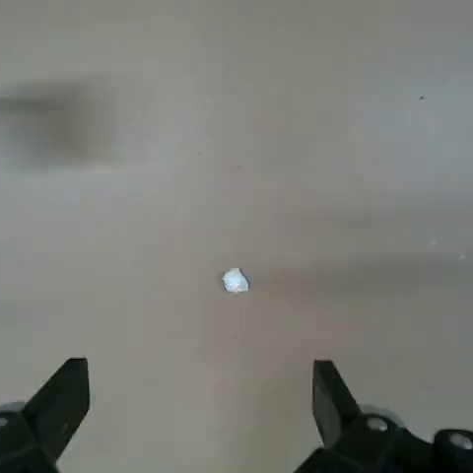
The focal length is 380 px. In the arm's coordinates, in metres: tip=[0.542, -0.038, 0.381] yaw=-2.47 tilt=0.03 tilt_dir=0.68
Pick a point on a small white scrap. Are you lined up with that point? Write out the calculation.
Small white scrap: at (236, 283)
Spot straight below the gripper: (230, 243)
Gap right in the picture: about 0.008 m
Gap up in the picture: about -0.054 m
Picture right, in the arm's axes = (cos(yaw), sin(yaw)) = (cos(-2.47), sin(-2.47)) = (-0.783, -0.622)
Picture up, in the arm's axes = (-sin(yaw), cos(yaw)) = (0.622, -0.783)
Move = gap right * picture right + gap up * picture up = 0.008 * (-0.783, -0.622) + (-0.054) * (0.622, -0.783) = (-0.040, 0.037) m
Target = tip + move = (0.542, -0.038) + (-0.040, 0.037) = (0.502, -0.001) m
Distance to move = sqrt((-0.040)^2 + 0.037^2) = 0.054 m
Lined up (within 0.02 m)? 0.054 >= 0.02, so no
